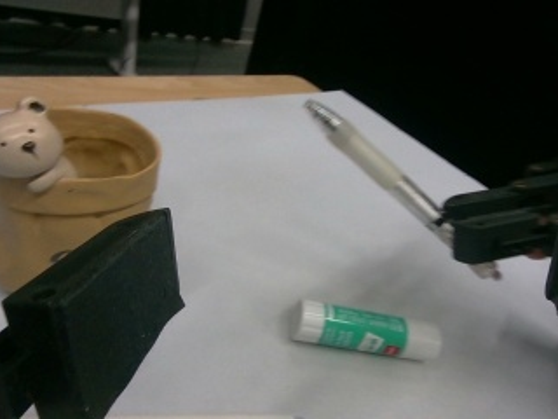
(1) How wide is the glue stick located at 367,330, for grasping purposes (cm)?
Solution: 2.5 centimetres
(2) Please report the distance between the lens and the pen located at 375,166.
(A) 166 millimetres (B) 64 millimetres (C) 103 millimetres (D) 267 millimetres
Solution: A
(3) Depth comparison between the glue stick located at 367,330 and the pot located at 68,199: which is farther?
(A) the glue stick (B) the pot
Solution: A
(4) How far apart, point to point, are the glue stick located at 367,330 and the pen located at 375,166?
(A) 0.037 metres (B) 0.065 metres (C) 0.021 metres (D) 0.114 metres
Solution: D
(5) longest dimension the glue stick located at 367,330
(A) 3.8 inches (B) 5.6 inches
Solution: A
